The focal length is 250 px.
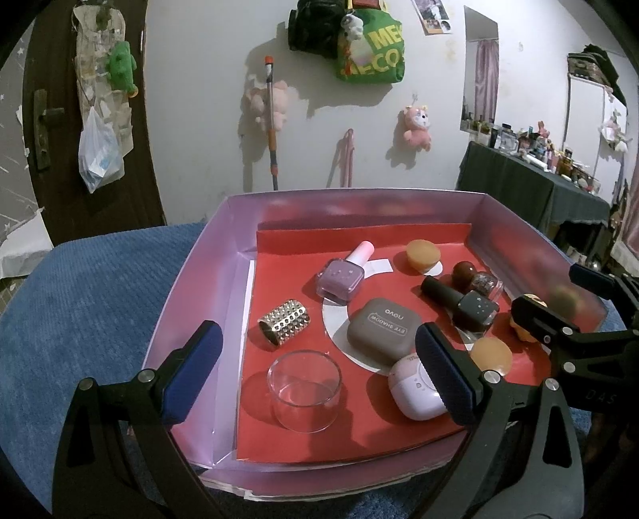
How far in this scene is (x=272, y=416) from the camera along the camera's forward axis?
12.4cm

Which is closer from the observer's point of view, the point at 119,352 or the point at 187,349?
the point at 187,349

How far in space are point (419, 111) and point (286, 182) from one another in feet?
2.628

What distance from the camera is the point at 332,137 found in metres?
1.149

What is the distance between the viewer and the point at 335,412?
121 millimetres

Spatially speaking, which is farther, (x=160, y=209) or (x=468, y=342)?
(x=160, y=209)

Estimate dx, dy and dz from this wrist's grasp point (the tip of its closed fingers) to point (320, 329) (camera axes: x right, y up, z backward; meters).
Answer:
(0.002, -0.023, -0.055)

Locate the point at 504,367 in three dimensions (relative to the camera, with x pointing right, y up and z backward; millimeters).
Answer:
(134, -81, -125)

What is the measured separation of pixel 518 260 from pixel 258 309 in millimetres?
280

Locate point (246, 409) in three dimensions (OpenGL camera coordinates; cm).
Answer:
(-4.4, -9.6, -12.7)

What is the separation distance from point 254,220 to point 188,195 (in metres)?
1.214

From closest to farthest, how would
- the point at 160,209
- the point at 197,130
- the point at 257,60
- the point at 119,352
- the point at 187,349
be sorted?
the point at 187,349
the point at 119,352
the point at 257,60
the point at 197,130
the point at 160,209

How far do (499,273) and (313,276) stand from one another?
219 millimetres

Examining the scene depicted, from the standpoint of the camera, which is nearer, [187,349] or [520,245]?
[187,349]

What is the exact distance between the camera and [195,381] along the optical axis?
76 millimetres

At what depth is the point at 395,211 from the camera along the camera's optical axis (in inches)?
10.11

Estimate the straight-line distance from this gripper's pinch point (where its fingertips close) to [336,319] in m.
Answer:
0.067

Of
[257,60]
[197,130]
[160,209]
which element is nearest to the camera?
[257,60]

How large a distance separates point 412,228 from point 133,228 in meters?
1.205

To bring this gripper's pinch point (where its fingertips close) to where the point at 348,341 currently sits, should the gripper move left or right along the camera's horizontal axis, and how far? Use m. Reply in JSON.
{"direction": "right", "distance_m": 0.023}

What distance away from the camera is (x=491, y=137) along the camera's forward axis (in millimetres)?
1075

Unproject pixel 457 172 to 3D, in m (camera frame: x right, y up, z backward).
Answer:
(0.885, 0.521, -1.317)

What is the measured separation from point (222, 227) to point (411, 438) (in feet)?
0.725

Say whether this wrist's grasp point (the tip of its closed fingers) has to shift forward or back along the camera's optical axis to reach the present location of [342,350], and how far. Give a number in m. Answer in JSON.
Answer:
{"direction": "forward", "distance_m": 0.038}

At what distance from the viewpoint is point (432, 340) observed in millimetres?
90

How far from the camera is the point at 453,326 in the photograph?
7.14 inches

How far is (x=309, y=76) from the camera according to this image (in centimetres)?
94.7
